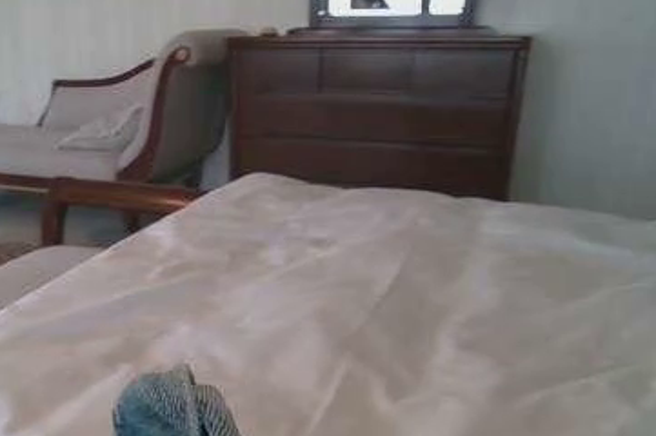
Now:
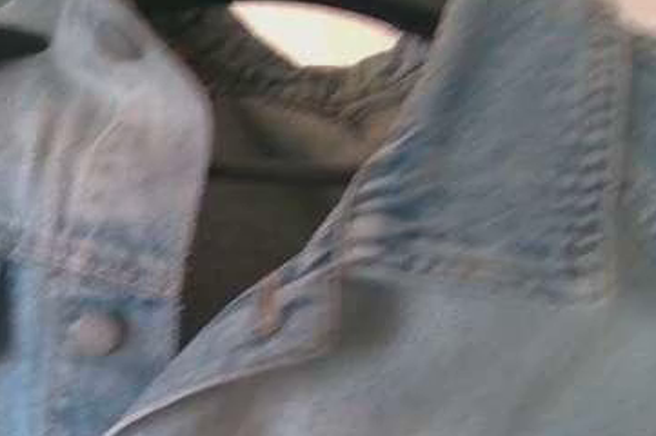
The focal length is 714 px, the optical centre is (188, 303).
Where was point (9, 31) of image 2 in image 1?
out of view
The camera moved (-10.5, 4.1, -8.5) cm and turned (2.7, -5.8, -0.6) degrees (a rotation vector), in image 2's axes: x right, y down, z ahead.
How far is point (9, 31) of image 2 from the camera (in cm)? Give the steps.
Match in image 1: out of view, so can't triangulate
Estimated depth ≈ 29.6 cm
